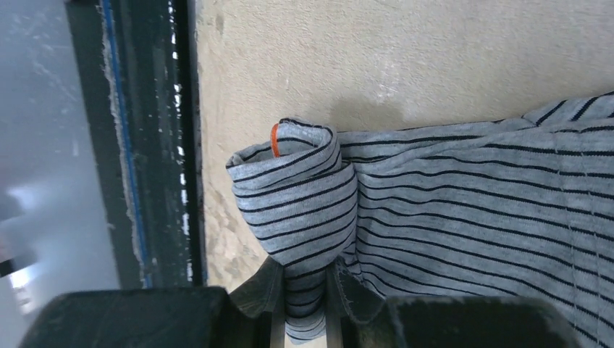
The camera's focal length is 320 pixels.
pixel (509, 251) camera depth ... 10.8 centimetres
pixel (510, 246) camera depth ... 10.7 centimetres
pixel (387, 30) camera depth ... 11.6 centimetres
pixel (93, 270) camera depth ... 35.9 centimetres
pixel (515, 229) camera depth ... 10.5 centimetres
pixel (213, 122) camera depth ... 18.3 centimetres
